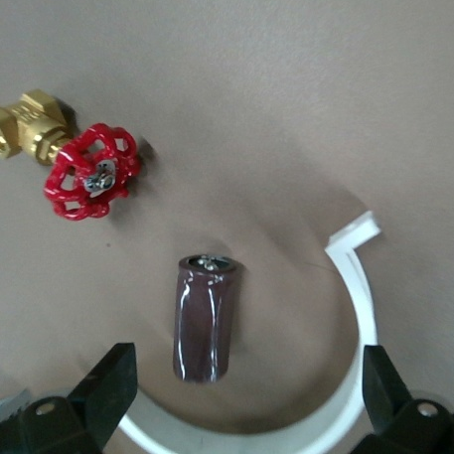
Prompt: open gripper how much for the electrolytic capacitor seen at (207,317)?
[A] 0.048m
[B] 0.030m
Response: [B]

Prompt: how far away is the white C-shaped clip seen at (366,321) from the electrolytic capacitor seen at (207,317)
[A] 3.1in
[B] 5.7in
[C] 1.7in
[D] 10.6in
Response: [A]

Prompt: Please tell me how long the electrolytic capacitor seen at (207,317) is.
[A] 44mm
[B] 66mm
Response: [B]

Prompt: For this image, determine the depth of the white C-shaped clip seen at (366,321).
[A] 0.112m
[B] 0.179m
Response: [B]

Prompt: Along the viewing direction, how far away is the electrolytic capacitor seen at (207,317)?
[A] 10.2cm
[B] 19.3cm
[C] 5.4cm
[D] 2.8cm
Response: [B]

